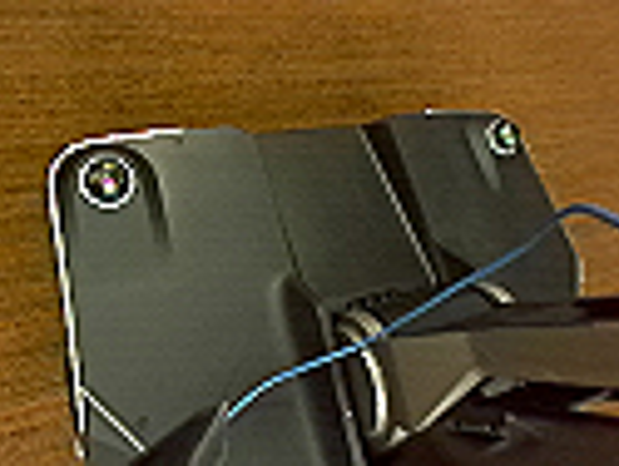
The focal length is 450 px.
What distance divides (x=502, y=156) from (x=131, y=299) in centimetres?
53.4

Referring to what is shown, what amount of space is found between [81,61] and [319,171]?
506mm

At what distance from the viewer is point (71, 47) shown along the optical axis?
0.776 meters

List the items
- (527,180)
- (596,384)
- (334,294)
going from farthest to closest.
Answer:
(527,180) → (334,294) → (596,384)

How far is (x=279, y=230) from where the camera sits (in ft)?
1.607

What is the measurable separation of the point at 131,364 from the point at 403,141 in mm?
425

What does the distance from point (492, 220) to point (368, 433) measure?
1.142 ft

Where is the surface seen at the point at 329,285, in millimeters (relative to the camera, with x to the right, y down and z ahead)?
(22, 60, 519)

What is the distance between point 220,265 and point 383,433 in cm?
21.8

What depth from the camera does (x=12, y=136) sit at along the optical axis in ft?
2.018

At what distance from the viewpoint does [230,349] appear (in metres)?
0.428

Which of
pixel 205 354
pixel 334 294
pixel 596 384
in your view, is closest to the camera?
pixel 596 384

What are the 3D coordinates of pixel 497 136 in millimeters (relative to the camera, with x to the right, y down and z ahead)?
(268, -139, 660)

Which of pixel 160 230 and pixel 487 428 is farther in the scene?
pixel 160 230

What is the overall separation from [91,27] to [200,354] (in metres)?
0.678

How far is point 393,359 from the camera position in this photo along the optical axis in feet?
1.253

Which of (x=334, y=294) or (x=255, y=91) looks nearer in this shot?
(x=334, y=294)

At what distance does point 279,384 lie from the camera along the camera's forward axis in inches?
16.89

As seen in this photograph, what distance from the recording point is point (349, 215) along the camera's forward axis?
22.47 inches

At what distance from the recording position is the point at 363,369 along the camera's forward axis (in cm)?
39.7

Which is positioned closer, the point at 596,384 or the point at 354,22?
the point at 596,384

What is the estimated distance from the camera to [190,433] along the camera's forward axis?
0.333ft

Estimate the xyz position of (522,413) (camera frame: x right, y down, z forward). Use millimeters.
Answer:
(154, 132, 336)
